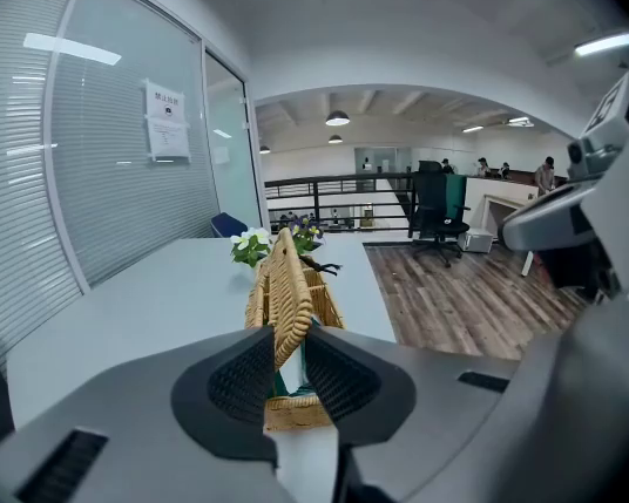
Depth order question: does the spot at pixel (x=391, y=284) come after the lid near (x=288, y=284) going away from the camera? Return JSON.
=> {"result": true}
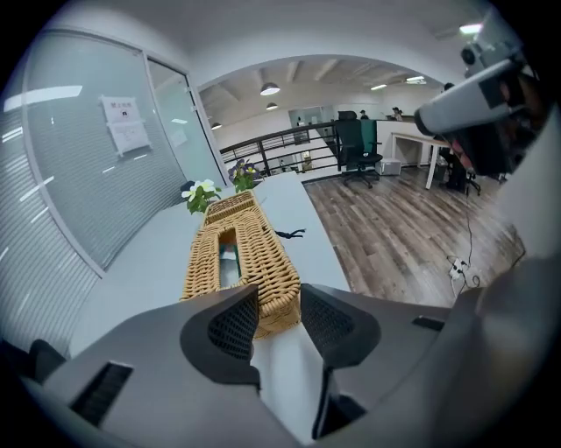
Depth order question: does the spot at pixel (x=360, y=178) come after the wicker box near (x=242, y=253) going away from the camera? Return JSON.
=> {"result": true}
